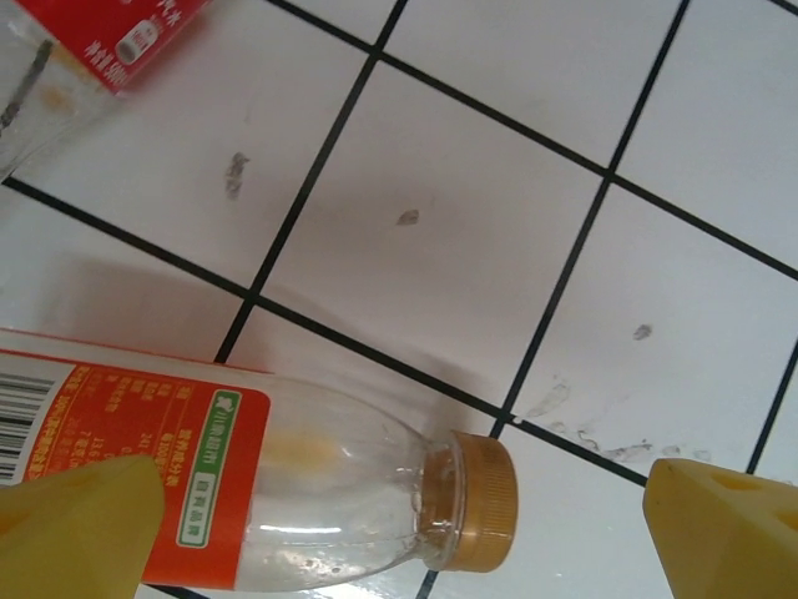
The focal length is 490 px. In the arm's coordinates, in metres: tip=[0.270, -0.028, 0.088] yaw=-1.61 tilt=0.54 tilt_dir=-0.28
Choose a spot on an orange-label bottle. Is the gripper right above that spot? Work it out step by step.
Orange-label bottle: pixel (287, 481)
Going straight down, the gripper lands at: (379, 435)
Error right in the image ≈ -0.025 m
Error up in the image ≈ -0.007 m
Image right, in the arm's axes = (cos(yaw), sin(yaw)) = (cos(-1.61), sin(-1.61)) = (-0.039, -0.999)
Image up, in the arm's axes = (-sin(yaw), cos(yaw)) = (0.999, -0.039)
Move = error right × image right + error up × image up = -0.025 × (-0.039, -0.999) + (-0.007) × (0.999, -0.039) = (-0.006, 0.025) m
Target = tip + move = (0.270, -0.028) + (-0.006, 0.025) = (0.264, -0.003) m
Length of the move = √((-0.006)² + 0.025²) = 0.026 m
Lined up (within 0.02 m)? 0.026 ≥ 0.02, so no
